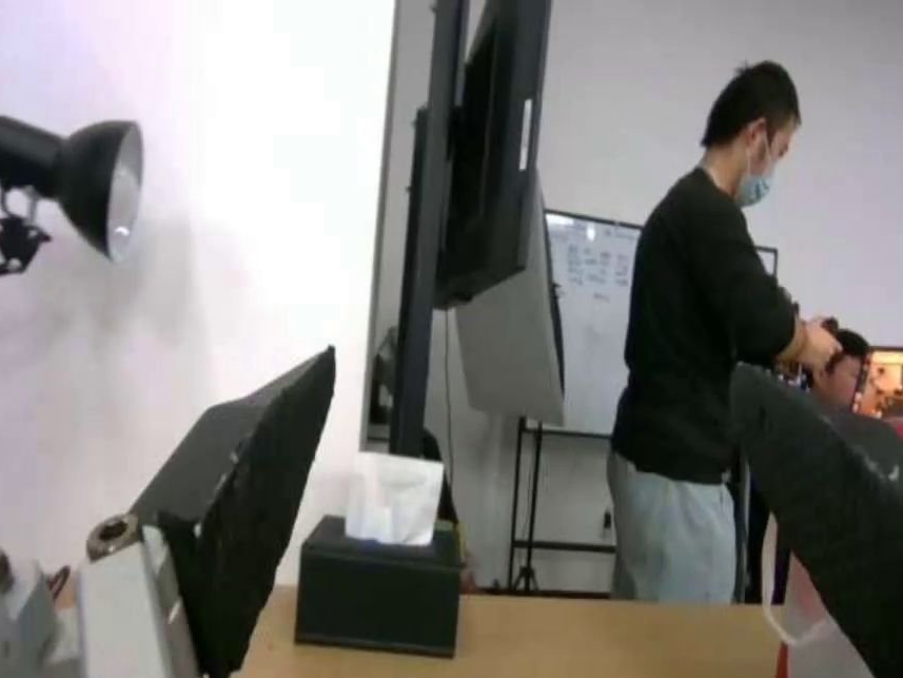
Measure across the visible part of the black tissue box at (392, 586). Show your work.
Real size ≈ 19.4 cm
Edges: (299, 578), (460, 593)
Size in the image = √((460 − 299)² + (593 − 578)²) = 162 px
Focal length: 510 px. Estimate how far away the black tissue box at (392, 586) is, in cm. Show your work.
Distance = focal length × real size / size in the image = 510 × 19.4 / 162 = 61.1 cm
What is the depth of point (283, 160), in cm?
75.4
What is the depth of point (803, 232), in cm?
320.7
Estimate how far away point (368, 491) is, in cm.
69.6
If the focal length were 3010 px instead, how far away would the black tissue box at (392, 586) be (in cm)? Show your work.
Distance = focal length × real size / size in the image = 3010 × 19.4 / 162 = 360.5 cm
